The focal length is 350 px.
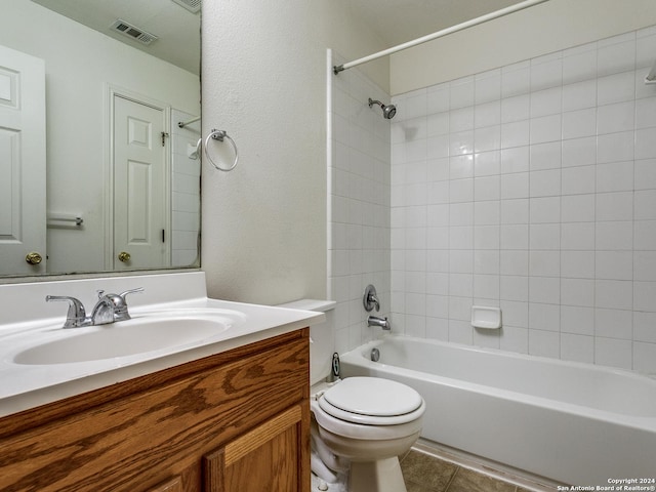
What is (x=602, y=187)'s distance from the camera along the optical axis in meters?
1.87

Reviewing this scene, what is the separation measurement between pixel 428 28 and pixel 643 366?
231 centimetres

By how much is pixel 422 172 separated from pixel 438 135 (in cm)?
26

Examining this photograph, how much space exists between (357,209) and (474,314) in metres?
1.00

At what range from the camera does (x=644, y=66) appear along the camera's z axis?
178cm

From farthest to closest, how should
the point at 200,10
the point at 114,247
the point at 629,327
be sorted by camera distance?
the point at 629,327, the point at 200,10, the point at 114,247

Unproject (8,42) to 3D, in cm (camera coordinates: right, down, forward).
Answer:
(-76, -49, 83)

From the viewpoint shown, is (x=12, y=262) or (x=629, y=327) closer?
(x=12, y=262)

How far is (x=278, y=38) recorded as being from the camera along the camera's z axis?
5.18 feet

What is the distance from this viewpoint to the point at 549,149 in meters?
2.00

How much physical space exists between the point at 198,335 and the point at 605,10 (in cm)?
254

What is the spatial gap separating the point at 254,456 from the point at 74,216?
78 cm

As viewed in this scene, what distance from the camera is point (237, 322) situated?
847 millimetres

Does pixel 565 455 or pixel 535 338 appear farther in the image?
pixel 535 338

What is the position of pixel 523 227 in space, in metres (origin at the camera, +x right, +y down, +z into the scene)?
(1.17, -0.11, 2.08)

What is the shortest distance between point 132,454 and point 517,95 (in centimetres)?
246

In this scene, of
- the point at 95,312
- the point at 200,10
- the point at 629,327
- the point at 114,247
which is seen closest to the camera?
the point at 95,312

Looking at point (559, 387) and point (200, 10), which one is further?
point (559, 387)

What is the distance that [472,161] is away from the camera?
2240mm

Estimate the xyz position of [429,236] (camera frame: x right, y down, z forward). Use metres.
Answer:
(0.70, -0.07, 2.39)

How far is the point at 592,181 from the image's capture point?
1.89m

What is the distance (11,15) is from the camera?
84 centimetres

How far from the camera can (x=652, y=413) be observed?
1.54 m
